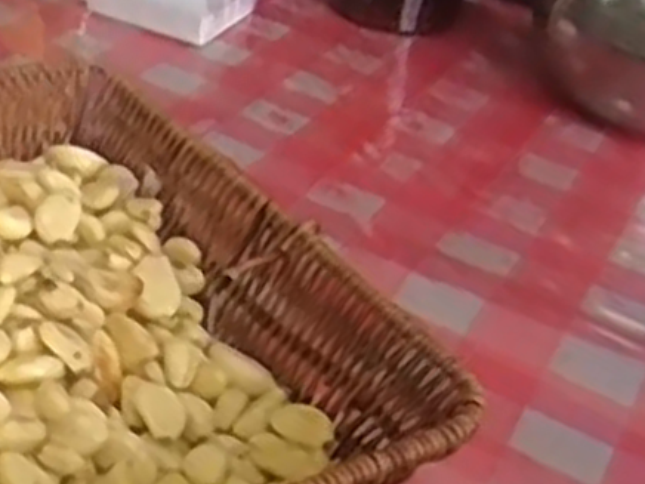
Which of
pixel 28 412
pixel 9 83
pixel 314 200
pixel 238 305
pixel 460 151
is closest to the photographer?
pixel 28 412

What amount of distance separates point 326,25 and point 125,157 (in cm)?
33.2

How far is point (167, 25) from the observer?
2.466 ft

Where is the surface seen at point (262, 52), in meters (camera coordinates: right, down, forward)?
(-0.042, -0.132, 0.779)

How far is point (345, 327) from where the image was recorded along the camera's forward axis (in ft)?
1.452

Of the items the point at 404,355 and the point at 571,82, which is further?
the point at 571,82

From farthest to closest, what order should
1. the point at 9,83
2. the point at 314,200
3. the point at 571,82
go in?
the point at 571,82, the point at 314,200, the point at 9,83

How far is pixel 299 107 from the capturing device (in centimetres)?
72.2

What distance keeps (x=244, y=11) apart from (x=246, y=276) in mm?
366

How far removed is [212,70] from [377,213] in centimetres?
17.9

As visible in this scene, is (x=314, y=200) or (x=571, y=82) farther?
(x=571, y=82)

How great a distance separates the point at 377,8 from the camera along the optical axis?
2.768ft

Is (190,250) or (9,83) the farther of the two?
(9,83)

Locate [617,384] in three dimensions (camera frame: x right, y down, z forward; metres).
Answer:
(0.133, 0.064, 0.548)

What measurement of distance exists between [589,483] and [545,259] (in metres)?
0.167

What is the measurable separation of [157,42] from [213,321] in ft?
1.077

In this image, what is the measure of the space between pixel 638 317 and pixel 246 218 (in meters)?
0.223

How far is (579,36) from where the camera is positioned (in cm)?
77.4

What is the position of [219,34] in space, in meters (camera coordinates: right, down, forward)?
(-0.071, -0.143, 0.768)

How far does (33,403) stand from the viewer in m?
0.393

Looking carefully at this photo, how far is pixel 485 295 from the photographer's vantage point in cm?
59.3

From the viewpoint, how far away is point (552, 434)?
0.508 m

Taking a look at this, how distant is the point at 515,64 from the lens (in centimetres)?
80.2
